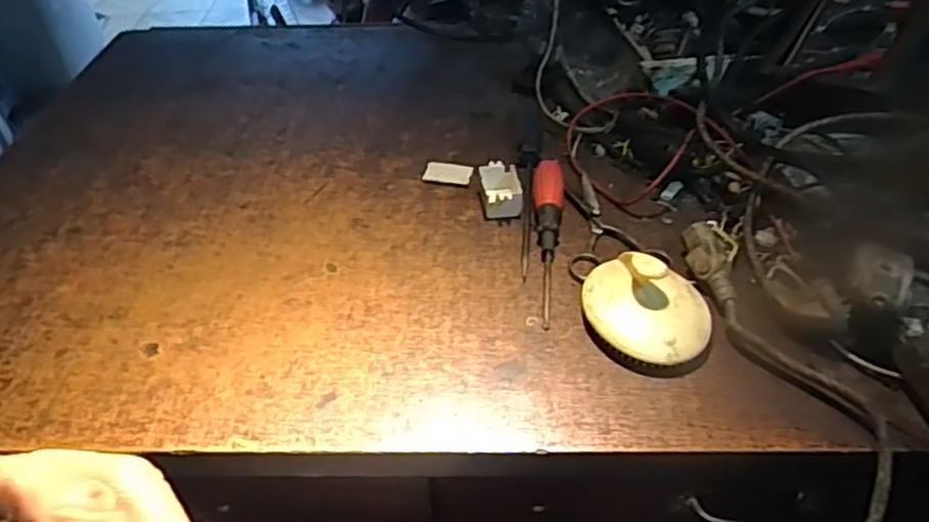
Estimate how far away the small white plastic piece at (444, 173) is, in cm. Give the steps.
Opposite edges: (424, 171), (471, 177)
Physical span parallel to the image plane ~ 4.0 cm
Apparent span = sqrt((471 - 424)**2 + (177 - 171)**2) = 47 px
Focal length ~ 710 px
Distance from the camera = focal length * physical span / apparent span = 710 * 4.0 / 47 = 60.4 cm
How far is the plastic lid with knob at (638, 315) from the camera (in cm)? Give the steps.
Opposite edges: (581, 308), (709, 308)
Physical span parallel to the image plane ~ 8.1 cm
Apparent span = 709 - 581 = 128 px
Distance from the camera = focal length * physical span / apparent span = 710 * 8.1 / 128 = 44.9 cm
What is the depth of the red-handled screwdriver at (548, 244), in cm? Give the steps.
Opposite edges: (548, 159), (548, 329)
Physical span parallel to the image plane ~ 12.4 cm
Apparent span = 329 - 159 = 170 px
Distance from the camera = focal length * physical span / apparent span = 710 * 12.4 / 170 = 51.8 cm
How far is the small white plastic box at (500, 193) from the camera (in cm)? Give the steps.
Opposite edges: (499, 160), (499, 219)
Physical span parallel to the image plane ~ 4.6 cm
Apparent span = 219 - 160 = 59 px
Distance from the camera = focal length * physical span / apparent span = 710 * 4.6 / 59 = 55.4 cm
